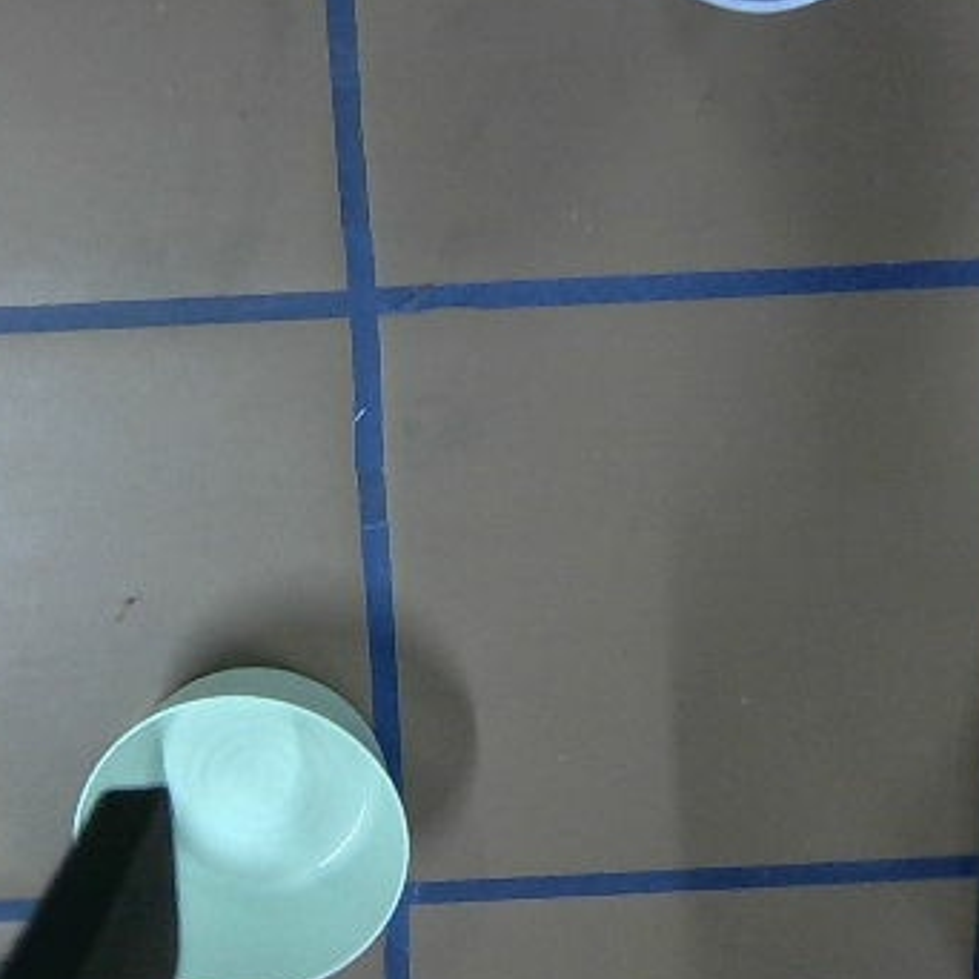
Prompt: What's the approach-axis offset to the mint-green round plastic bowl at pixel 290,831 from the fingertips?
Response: Around 34 centimetres to go.

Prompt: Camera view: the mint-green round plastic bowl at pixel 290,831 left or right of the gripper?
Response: That's left.

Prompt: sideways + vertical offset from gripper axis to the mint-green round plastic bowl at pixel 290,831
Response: The gripper should go 9 centimetres to the left and 17 centimetres down.

